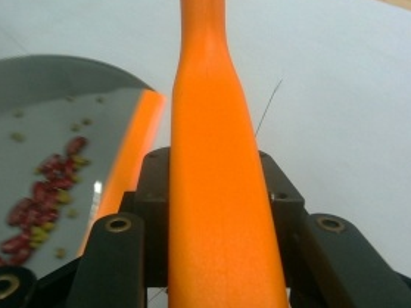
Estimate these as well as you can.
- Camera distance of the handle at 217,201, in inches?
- 3.0 inches
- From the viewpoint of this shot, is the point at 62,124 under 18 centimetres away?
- no
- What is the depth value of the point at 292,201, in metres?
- 0.081 metres
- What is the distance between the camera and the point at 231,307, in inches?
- 2.4 inches
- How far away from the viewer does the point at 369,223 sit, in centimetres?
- 18.0 centimetres
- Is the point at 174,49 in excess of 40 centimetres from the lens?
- no
